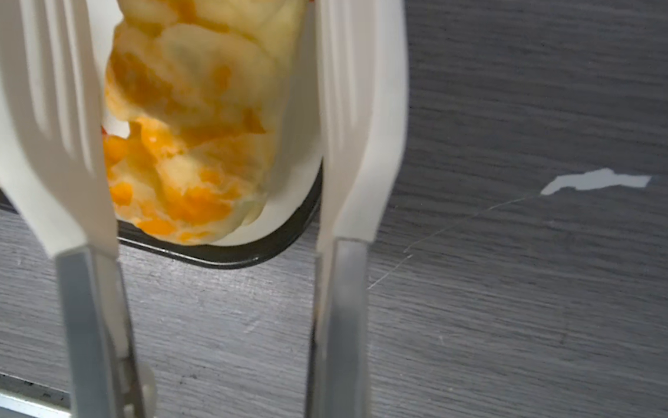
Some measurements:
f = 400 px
(1) Looking at this photo, what's the depth of the plaited pastry at pixel (199, 73)?
Solution: About 4.3 in.
(2) How far into the scene is the surface at (557, 82), counting from the camera?
Solution: About 6.7 in.
(3) Estimate the distance between the camera and the surface at (277, 8).
Solution: About 4.5 in.
(4) how far away is the surface at (230, 385) from the camera in this shot
Solution: About 7.3 in.
(5) What's the camera depth reading for the surface at (584, 254)?
Solution: About 7.2 in.
(6) What's the depth of the surface at (396, 356) in this frame?
Solution: About 7.4 in.
(7) Depth of the surface at (16, 225) from the viewer?
Solution: About 6.4 in.
